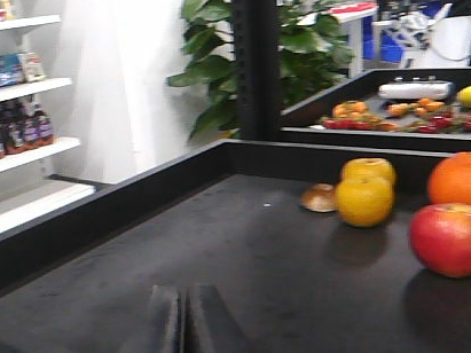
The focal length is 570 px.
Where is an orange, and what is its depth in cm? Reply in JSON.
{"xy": [462, 178], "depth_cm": 82.7}
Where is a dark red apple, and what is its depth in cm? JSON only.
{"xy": [454, 237], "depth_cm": 66.2}
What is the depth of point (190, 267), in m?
0.80
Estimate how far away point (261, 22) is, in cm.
111.9
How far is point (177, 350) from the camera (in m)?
0.10
